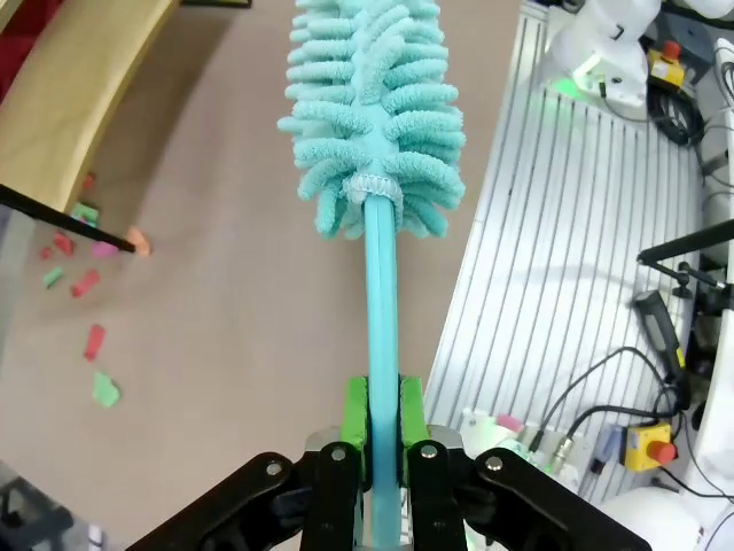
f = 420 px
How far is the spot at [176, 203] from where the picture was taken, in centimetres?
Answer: roughly 48.0 cm
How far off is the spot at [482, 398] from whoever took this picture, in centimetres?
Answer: roughly 60.6 cm
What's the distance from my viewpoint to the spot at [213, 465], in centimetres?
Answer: roughly 44.7 cm
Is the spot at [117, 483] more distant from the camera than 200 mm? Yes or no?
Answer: yes
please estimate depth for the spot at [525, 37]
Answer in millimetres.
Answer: roughly 692 mm
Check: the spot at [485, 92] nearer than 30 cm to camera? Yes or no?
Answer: no
